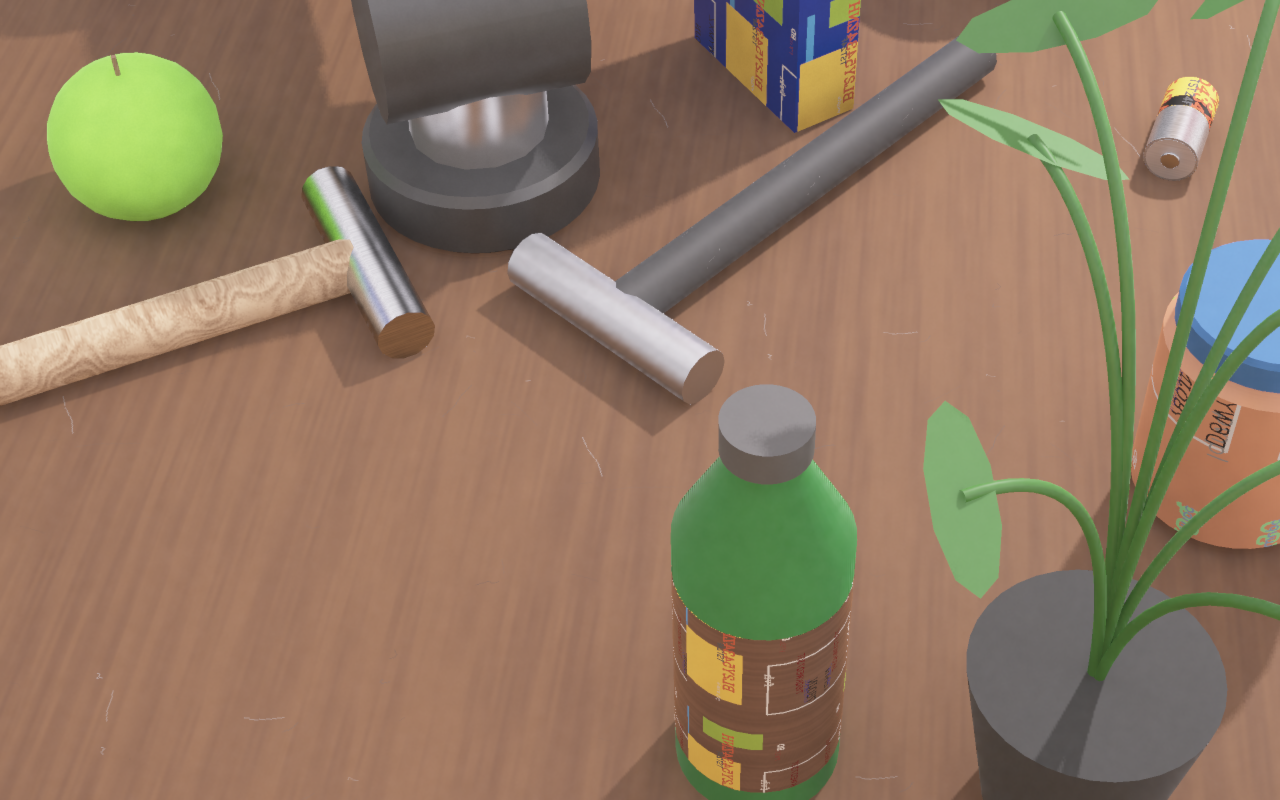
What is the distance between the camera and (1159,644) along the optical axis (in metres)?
0.658

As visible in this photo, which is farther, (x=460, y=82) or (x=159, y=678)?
(x=460, y=82)

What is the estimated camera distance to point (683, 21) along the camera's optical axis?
1.035 meters

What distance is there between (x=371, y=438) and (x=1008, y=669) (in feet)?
1.020

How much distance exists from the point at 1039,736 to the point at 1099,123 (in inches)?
8.00

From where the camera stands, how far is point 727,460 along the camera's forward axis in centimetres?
59.6

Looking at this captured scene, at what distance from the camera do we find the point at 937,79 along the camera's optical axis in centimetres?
95.8

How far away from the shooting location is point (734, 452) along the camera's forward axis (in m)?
0.590

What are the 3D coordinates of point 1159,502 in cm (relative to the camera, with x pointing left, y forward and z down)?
(-15.6, 58.3, 3.1)

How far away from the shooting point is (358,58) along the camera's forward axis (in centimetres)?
102.1

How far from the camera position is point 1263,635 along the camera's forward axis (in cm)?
75.4

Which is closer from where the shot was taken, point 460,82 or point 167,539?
point 167,539

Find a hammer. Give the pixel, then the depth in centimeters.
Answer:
[730,233], 88.6 centimeters

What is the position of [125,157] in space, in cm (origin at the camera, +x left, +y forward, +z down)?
(23.4, 88.5, -11.0)

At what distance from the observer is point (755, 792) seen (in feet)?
2.280

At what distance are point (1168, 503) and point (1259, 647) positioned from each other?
0.219ft

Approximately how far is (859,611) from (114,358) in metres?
0.345

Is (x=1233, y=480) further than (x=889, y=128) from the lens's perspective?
No
